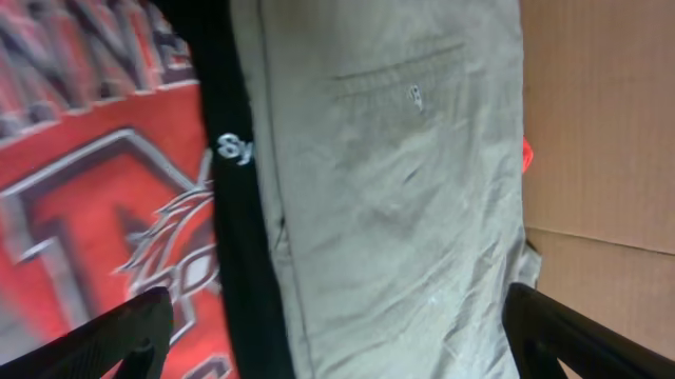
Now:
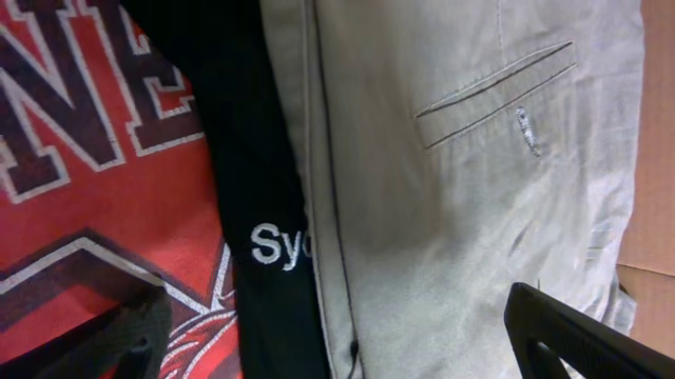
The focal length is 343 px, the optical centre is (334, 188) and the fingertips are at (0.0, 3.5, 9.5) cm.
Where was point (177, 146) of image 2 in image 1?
[181, 86]
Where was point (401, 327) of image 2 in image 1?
[310, 207]
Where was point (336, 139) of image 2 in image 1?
[272, 89]
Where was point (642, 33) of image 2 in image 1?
[522, 39]
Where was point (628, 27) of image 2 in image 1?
[510, 35]
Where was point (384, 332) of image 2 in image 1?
[299, 207]
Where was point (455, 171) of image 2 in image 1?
[355, 117]
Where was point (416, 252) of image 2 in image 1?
[321, 161]
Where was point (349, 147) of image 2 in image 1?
[280, 94]
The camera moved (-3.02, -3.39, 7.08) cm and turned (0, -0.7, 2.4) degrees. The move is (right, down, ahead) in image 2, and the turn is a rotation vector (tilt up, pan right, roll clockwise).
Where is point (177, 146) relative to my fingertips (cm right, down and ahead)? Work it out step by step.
In image 1: (181, 86)
Lens distortion: small
Corrected for the turn = (181, 86) rotated by (0, 0.7, -2.4) degrees = (182, 93)
Shift in y = 93 - 146 = -53 px
Pixels from centre = 93 - 188 = -95 px
Depth = (focal length * move down - pixels from centre * move ahead) / shift = (343 * (-3.39) - (-95) * 7.08) / (-53) = (-1162.77 - (-672.6)) / (-53) = -490.17 / (-53) = 9.2 cm
Right of the camera = (x - centre x) * depth / focal length = (177 - 334) * 9.2 / 343 = -4.2 cm
Down from the camera = (y - centre y) * depth / focal length = (146 - 188) * 9.2 / 343 = -1.1 cm
Offset = (right, down, depth) - fingertips = (-4.2, -1.1, 9.2) - (0.0, 3.5, 9.5) = (-4.2, -4.6, -0.3) cm
Would the fingertips close on that exact spot? no
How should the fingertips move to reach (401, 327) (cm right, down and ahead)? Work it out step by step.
In image 1: (310, 207)
Lens distortion: small
Corrected for the turn = (310, 207) rotated by (0, 0.7, -2.4) degrees = (315, 208)
Shift in y = 208 - 327 = -119 px
Pixels from centre = 208 - 188 = 20 px
Depth = (focal length * move down - pixels from centre * move ahead) / shift = (343 * (-3.39) - 20 * 7.08) / (-119) = (-1162.77 - 141.6) / (-119) = -1304.37 / (-119) = 11.0 cm
Right of the camera = (x - centre x) * depth / focal length = (401 - 334) * 11.0 / 343 = 2.1 cm
Down from the camera = (y - centre y) * depth / focal length = (327 - 188) * 11.0 / 343 = 4.5 cm
Offset = (right, down, depth) - fingertips = (2.1, 4.5, 11.0) - (0.0, 3.5, 9.5) = (2.1, 1.0, 1.5) cm
Would the fingertips close on that exact spot? maybe
